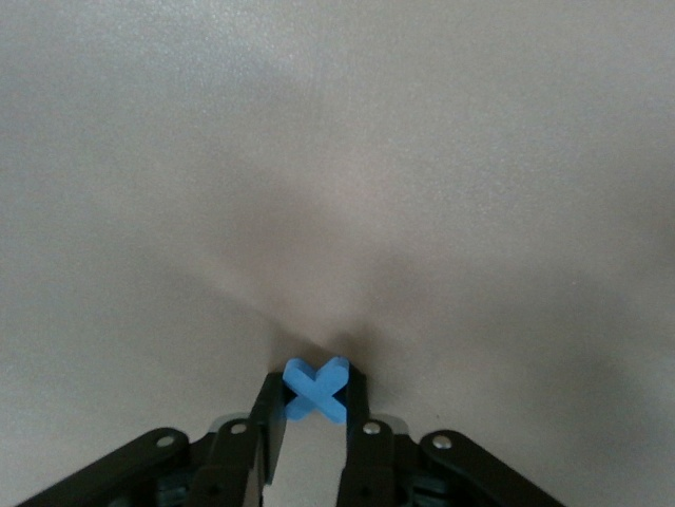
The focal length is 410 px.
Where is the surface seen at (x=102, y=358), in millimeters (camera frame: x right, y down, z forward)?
(-89, 38, 152)

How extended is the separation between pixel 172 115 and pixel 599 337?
170mm

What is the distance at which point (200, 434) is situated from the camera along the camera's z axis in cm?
15.9

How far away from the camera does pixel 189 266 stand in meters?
0.144

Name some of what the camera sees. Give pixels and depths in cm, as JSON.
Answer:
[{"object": "blue cross", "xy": [315, 389], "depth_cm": 14.6}]

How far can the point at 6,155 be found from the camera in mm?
135

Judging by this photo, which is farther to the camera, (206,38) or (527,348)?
(527,348)

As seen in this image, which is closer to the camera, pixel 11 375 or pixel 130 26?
pixel 130 26

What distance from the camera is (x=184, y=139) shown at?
0.442 feet

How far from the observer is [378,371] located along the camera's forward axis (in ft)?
0.503

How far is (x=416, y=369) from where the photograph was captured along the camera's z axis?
0.153 m

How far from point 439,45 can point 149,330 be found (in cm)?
13.9

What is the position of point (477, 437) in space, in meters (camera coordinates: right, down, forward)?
(0.054, 0.070, 0.159)

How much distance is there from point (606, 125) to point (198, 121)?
13.5 centimetres

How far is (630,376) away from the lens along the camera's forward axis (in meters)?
0.154

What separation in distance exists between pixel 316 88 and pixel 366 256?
5.8 centimetres

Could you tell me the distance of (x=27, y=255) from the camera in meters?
0.143

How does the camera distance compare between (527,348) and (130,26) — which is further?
(527,348)
